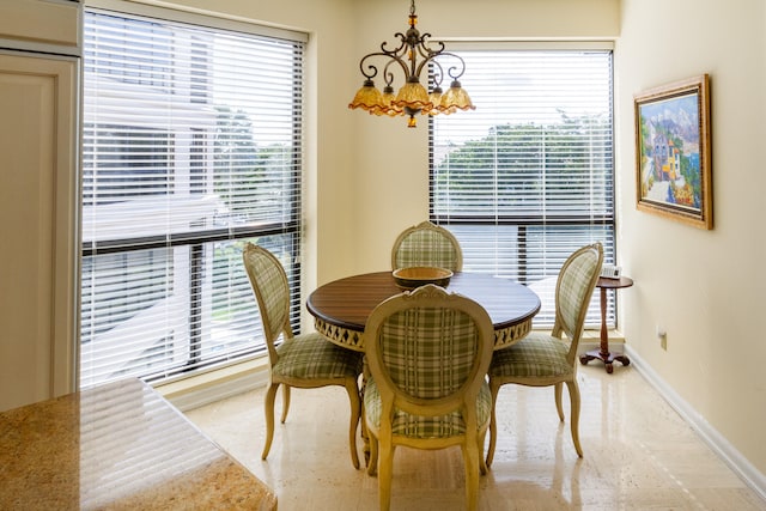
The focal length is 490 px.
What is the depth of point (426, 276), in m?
2.70
